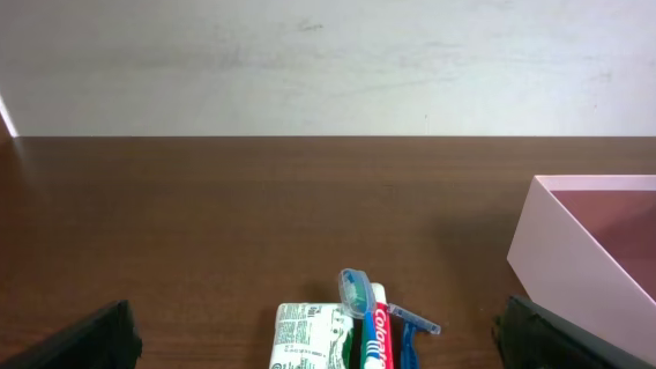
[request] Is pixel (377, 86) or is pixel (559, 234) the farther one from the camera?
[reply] pixel (377, 86)
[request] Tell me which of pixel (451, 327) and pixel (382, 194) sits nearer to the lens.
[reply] pixel (451, 327)
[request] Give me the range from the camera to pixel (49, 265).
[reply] 35.9 centimetres
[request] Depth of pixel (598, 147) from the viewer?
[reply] 58.8 centimetres
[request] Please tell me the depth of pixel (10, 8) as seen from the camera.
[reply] 54.1 centimetres
